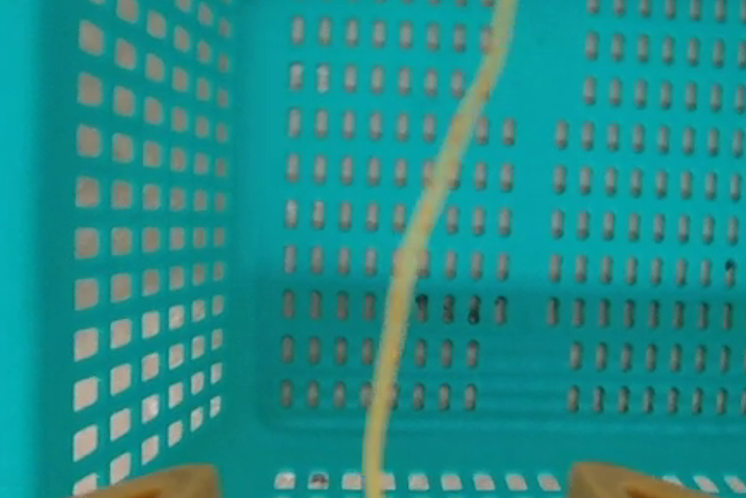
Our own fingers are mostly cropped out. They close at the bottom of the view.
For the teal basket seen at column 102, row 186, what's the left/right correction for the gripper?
Left: 62 mm.
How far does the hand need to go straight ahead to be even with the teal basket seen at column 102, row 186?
65 mm.
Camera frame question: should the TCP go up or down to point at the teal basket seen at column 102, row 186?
Up.
